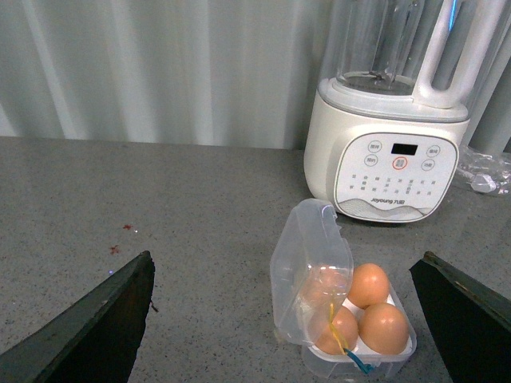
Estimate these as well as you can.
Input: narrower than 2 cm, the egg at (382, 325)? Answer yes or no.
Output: No.
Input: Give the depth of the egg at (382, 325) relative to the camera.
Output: 0.264 m.
